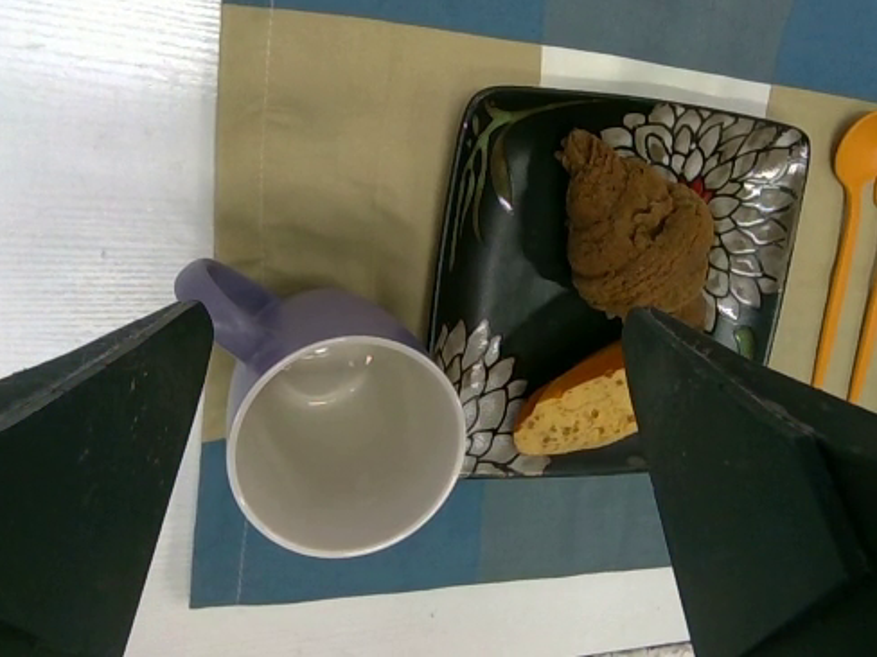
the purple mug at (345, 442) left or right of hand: left
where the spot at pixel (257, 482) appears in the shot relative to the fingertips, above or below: below
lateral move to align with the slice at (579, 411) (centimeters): right 7.2
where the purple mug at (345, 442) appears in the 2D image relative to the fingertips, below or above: below
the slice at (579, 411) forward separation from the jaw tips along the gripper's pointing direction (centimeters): 7.1
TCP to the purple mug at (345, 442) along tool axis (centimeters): 4.2
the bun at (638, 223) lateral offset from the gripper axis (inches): right 3.6
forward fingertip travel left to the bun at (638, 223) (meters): 0.122
